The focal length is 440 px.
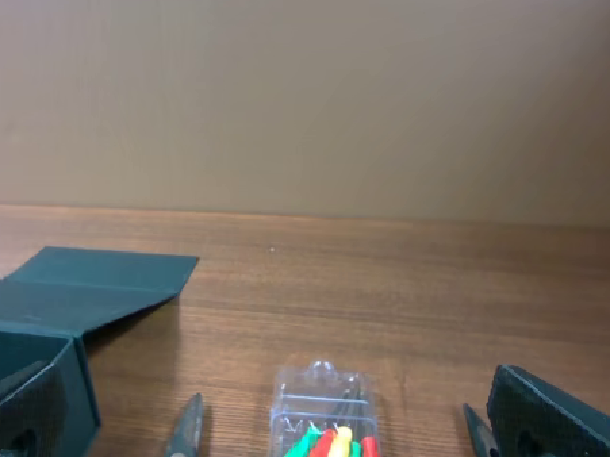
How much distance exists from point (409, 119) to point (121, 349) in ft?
1.44

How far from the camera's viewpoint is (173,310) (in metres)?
0.43

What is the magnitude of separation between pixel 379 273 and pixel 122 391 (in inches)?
11.63

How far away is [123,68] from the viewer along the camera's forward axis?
0.56m

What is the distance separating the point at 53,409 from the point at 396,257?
482 millimetres

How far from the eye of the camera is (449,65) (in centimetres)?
55.1

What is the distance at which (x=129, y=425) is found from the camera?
1.007 ft

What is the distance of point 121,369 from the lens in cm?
35.4

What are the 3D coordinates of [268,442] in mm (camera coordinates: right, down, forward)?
(-25, 147, 301)

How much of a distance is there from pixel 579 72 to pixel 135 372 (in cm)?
60.0

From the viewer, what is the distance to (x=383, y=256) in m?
0.54

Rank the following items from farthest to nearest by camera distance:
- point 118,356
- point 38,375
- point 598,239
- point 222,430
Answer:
point 598,239 > point 118,356 > point 222,430 > point 38,375

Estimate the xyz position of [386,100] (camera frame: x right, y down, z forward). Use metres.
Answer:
(0.104, -0.166, 0.573)

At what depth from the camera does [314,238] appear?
58.0 cm

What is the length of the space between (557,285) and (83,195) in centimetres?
64.5

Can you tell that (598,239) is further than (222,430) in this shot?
Yes

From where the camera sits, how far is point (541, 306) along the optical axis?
0.46 m

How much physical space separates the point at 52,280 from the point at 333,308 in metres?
0.31

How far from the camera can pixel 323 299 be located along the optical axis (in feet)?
1.50

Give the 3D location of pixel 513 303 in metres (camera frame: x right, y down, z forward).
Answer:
(0.214, 0.077, 0.464)

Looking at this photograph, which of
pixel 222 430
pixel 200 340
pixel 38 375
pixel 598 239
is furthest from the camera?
pixel 598 239

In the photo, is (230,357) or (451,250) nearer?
(230,357)

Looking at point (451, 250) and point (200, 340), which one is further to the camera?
point (451, 250)
